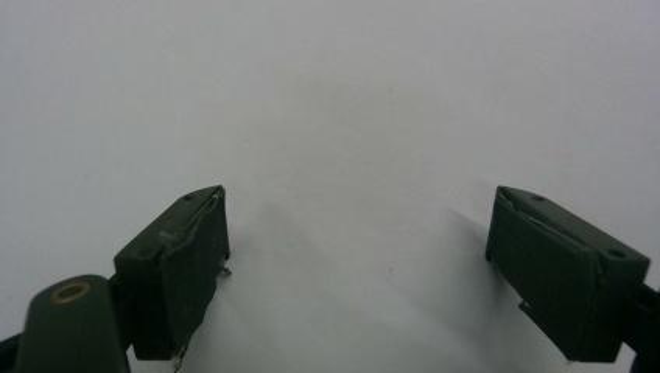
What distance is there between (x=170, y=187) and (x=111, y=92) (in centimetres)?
5.5

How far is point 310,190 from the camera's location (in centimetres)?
11.6

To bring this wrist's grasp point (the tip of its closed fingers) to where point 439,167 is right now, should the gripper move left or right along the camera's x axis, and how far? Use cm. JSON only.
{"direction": "right", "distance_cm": 3.1}

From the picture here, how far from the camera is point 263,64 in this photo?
0.145 meters

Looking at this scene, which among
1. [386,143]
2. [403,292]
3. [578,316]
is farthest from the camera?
[386,143]

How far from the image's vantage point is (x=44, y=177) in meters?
0.117

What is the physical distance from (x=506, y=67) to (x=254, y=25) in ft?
0.376

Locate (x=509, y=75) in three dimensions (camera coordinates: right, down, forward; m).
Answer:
(0.077, -0.047, 0.143)

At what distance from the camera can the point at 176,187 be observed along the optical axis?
0.116 metres

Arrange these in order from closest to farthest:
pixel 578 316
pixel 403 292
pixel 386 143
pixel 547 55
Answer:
pixel 578 316
pixel 403 292
pixel 386 143
pixel 547 55

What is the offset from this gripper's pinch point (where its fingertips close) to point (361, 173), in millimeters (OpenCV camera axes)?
(3, -11, 7)

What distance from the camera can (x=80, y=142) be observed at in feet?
0.410

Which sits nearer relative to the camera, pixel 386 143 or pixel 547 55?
pixel 386 143

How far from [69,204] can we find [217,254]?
68 mm

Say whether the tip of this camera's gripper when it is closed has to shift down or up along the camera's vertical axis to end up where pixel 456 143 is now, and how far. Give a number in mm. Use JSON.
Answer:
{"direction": "up", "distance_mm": 22}

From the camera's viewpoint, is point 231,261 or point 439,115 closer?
point 231,261

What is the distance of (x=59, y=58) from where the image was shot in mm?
146

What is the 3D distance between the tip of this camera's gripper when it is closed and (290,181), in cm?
2.4

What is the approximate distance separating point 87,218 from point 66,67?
7.7 centimetres

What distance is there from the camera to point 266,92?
137mm

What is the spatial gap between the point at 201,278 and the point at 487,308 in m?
0.079

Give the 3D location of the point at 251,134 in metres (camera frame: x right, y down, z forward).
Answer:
(-0.029, -0.019, 0.127)

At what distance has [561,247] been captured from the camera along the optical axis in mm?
64

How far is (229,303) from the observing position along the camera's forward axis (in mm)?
98

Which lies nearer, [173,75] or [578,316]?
[578,316]

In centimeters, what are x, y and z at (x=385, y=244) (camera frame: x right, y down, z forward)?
(1.8, 1.9, 10.7)
